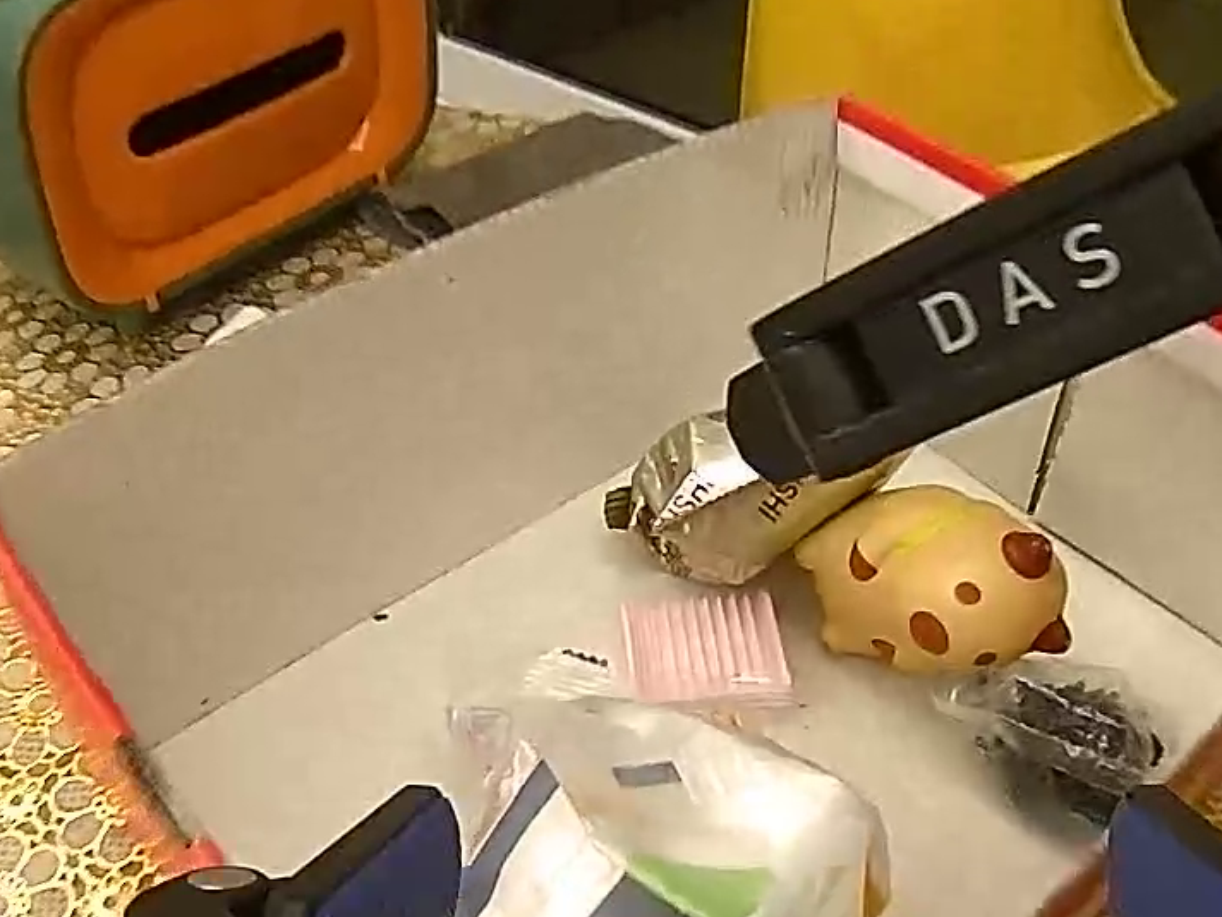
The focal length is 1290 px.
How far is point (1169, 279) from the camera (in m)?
0.120
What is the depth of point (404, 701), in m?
0.337
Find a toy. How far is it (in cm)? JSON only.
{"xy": [929, 576], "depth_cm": 31.7}
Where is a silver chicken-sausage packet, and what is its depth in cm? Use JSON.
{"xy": [699, 507], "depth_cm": 33.3}
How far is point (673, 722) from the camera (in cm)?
24.3
